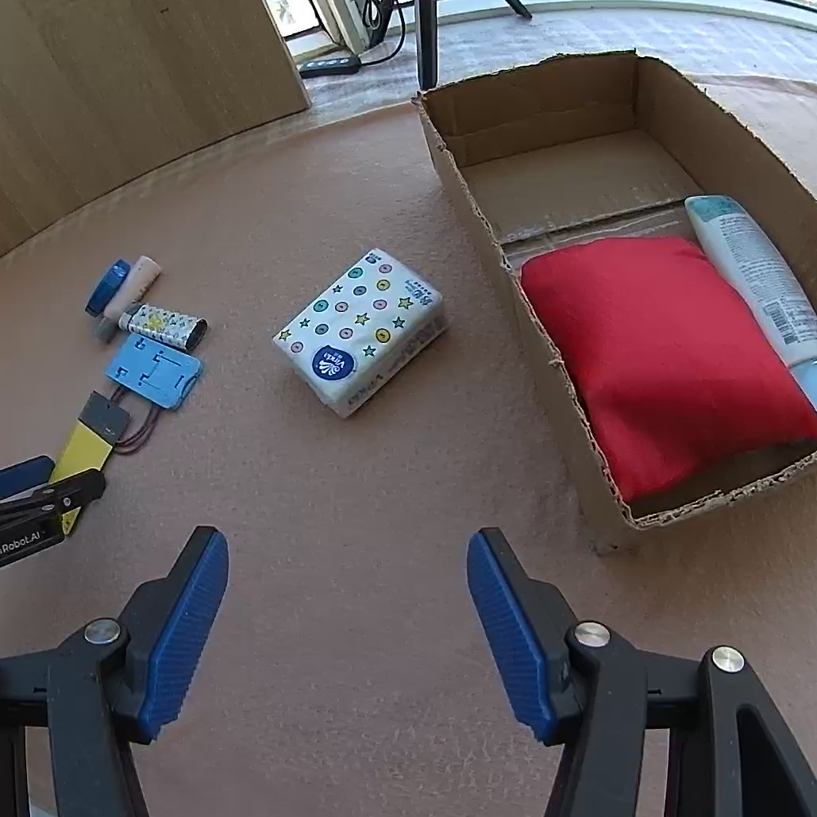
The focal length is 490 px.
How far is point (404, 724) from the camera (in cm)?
17.5
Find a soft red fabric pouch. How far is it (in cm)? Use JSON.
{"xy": [676, 372], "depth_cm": 13.8}
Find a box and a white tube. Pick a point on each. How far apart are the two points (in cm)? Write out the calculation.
Box: at (371, 319), depth ~ 23.1 cm
White tube: at (746, 258), depth ~ 16.9 cm
Gap in the image plane ~ 18.4 cm
Depth gap = 23.1 - 16.9 = 6.2 cm
Distance = sqrt(gap in the image plane**2 + depth gap**2) = sqrt(18.4**2 + 6.2**2) = 19.4 cm
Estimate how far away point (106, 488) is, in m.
0.28
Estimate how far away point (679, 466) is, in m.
0.14
